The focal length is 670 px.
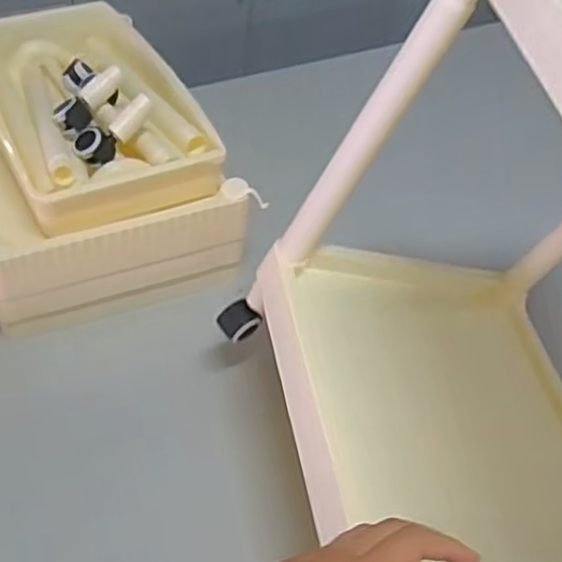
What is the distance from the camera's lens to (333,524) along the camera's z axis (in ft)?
1.725

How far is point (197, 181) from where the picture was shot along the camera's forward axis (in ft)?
2.724

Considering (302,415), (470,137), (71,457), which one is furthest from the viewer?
(470,137)

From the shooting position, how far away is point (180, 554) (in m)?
0.837

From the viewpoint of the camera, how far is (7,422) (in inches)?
30.81

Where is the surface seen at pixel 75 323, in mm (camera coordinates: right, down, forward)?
(-264, 57, 830)

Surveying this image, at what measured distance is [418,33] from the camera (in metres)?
0.550

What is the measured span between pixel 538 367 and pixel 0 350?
62.8 cm

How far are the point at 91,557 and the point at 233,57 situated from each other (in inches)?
54.46

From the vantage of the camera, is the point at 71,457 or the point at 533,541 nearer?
the point at 533,541

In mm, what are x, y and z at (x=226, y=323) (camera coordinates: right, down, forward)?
(-64, 51, 741)

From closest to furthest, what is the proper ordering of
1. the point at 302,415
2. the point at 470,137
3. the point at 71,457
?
1. the point at 302,415
2. the point at 71,457
3. the point at 470,137

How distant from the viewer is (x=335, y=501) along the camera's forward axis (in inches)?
21.00

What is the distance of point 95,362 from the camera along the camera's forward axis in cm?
84.5

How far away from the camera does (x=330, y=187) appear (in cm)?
63.4

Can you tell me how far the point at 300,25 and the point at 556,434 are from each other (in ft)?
4.575

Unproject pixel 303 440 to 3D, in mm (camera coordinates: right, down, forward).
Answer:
(17, 143, 583)

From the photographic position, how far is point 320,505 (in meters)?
0.544

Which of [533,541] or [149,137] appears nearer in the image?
[533,541]

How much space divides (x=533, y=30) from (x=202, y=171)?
0.447m

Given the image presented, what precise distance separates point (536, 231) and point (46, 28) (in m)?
0.715

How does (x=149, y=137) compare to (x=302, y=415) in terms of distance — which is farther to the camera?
(x=149, y=137)

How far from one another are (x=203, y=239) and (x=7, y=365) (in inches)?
11.36
